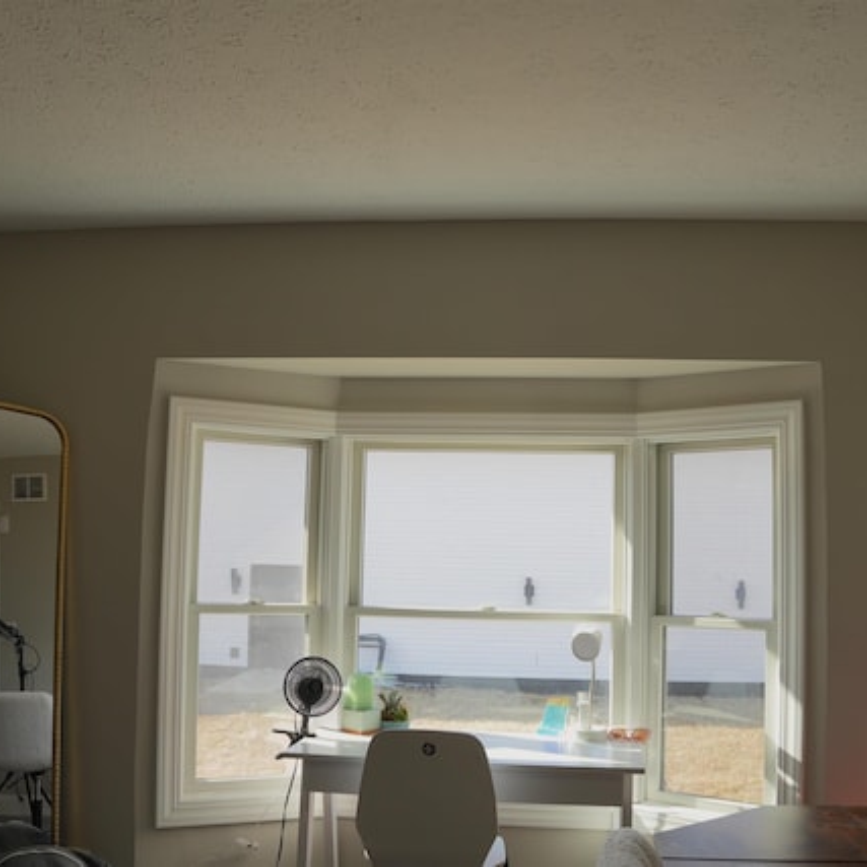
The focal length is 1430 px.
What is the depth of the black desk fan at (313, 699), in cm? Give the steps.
Opposite edges: (308, 655), (308, 737)
True size ≈ 30.5 cm
Size in the image = 737 − 655 = 82 px
Distance = focal length × true size ÷ size in the image = 1430 × 30.5 ÷ 82 = 531.9 cm
